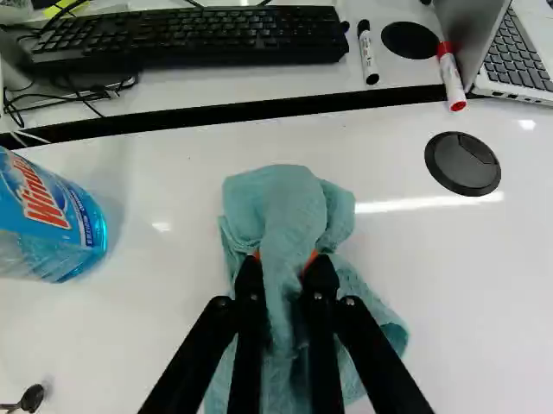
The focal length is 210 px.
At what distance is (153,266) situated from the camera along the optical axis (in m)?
0.207

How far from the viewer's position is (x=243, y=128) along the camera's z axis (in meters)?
0.263

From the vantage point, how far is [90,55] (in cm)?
25.8

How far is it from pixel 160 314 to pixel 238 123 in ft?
0.758

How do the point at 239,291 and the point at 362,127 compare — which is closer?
the point at 239,291

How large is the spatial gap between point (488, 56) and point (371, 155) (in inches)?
9.44

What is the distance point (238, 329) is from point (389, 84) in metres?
0.341

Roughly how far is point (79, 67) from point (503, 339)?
1.893ft

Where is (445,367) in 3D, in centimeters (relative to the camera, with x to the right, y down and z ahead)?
(14.2, 13.4, 17.6)

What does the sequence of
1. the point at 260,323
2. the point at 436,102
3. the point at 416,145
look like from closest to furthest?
the point at 260,323
the point at 416,145
the point at 436,102

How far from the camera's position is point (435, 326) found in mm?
187

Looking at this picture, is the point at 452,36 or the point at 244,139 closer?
the point at 244,139

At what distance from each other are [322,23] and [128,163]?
323 mm

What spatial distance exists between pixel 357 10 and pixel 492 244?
402mm

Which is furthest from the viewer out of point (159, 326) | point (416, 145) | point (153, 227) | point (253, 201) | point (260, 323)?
point (416, 145)

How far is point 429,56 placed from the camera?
29.7 cm

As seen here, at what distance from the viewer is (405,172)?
0.241 m

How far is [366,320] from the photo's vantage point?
0.112m

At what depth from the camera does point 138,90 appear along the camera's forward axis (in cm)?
27.9

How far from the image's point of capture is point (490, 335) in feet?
0.601

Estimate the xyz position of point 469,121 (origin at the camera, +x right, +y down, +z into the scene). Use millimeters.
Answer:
(244, -123, 264)

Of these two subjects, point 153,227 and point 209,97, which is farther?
point 209,97

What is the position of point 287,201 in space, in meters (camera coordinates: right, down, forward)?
(0.003, -0.009, 0.143)
